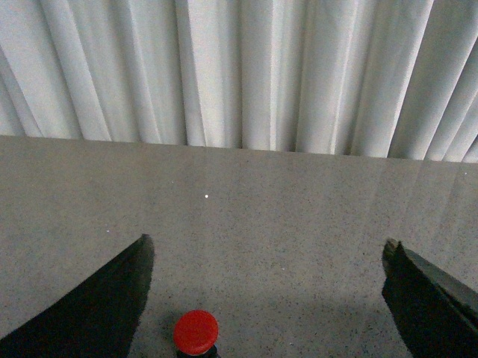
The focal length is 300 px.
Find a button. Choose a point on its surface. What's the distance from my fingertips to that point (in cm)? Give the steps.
Where the fingertips would meet: pixel (264, 246), depth: about 10.2 cm
Button: pixel (196, 331), depth: about 25.0 cm
Forward = object depth - fingertip depth = 25.0 - 10.2 = 14.8 cm
Right of the fingertips: about -4.5 cm
Down from the fingertips: about 10.4 cm
Total distance = sqrt(forward^2 + right^2 + down^2) = sqrt(14.8^2 + (-4.5)^2 + 10.4^2) = 18.6 cm
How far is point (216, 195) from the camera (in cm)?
56.4
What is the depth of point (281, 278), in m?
0.39
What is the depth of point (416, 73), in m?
0.59
